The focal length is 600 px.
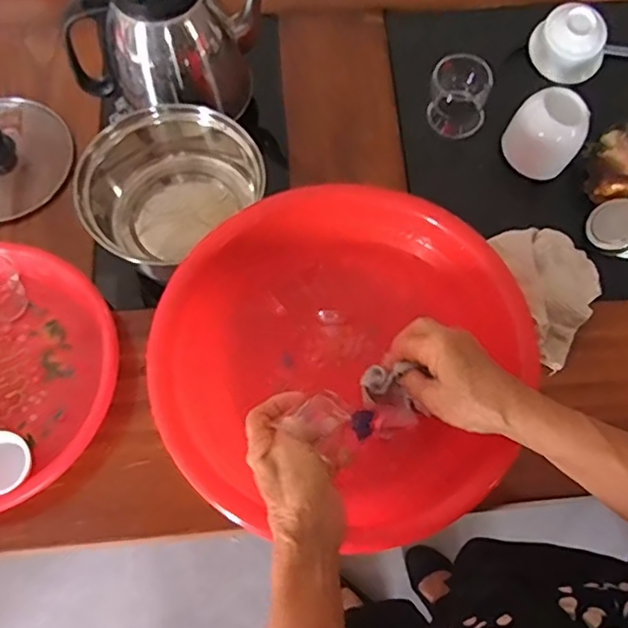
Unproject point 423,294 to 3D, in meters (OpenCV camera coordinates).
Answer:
(0.103, -0.016, 0.558)

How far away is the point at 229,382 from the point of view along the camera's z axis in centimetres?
52.5

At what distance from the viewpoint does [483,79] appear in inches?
25.76

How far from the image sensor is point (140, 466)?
0.54 metres

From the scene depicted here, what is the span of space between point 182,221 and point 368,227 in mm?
186

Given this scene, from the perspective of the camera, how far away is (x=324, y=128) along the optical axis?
2.268 ft

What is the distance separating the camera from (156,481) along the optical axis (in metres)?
0.54

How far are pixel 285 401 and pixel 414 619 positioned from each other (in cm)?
62.0

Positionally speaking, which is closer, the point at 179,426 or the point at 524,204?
the point at 179,426

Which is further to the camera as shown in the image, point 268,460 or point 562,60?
point 562,60

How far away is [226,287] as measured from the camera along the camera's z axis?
21.15 inches

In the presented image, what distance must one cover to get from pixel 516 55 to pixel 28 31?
56.2 centimetres

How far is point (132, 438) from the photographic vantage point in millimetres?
552

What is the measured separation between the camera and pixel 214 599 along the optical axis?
1.18m

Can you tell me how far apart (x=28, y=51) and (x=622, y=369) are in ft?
2.40

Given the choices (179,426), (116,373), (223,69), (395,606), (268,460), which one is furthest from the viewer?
(395,606)

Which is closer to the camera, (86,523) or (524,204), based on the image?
(86,523)

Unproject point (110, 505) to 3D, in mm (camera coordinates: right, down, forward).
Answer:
(-176, 168, 521)

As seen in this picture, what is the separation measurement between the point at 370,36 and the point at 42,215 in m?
0.41

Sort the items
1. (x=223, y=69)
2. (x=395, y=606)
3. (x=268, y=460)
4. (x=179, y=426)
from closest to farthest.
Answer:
(x=268, y=460) < (x=179, y=426) < (x=223, y=69) < (x=395, y=606)

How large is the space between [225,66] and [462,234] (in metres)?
0.31

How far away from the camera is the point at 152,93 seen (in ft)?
2.08

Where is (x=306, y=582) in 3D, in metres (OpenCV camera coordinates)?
(-0.005, 0.164, 0.350)
